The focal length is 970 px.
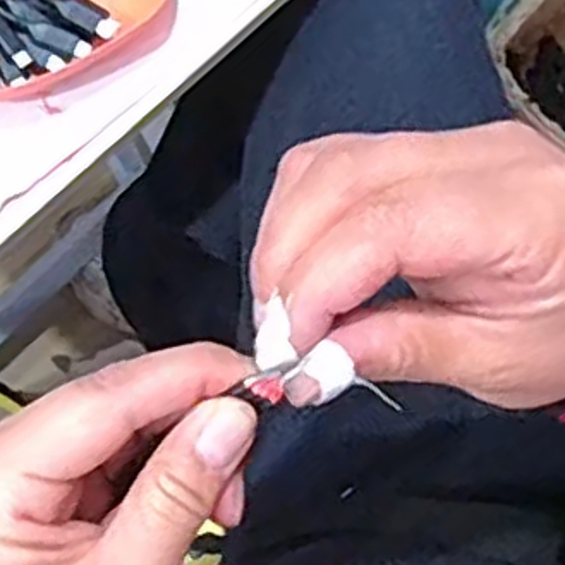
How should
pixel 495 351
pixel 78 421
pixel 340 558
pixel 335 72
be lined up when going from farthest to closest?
pixel 335 72 → pixel 340 558 → pixel 495 351 → pixel 78 421

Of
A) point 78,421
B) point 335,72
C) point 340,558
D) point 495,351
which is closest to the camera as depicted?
point 78,421

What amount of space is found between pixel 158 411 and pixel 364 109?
0.323 metres

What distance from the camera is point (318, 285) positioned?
234 mm

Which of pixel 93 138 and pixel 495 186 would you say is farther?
pixel 93 138

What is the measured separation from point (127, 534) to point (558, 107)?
567 mm

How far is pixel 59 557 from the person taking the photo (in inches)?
9.02

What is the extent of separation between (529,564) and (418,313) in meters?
0.199

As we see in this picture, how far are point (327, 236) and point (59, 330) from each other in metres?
0.735

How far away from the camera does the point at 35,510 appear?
0.741 feet

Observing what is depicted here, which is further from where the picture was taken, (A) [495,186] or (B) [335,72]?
(B) [335,72]

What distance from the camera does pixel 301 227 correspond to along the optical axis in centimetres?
24.4

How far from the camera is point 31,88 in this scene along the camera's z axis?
44.9cm

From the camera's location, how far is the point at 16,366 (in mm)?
923

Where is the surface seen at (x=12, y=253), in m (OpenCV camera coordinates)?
(-0.272, -0.030, 0.960)

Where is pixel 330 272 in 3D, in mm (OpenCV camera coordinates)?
(11, -2, 233)

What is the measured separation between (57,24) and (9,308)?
1.587ft

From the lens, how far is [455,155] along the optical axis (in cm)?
25.2

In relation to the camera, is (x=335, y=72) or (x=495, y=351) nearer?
(x=495, y=351)

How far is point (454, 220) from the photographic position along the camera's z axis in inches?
9.19

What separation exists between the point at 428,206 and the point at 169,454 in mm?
86

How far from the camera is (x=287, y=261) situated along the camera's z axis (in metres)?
0.244

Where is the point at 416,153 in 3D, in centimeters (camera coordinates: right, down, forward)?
(3.2, -3.2, 25.1)
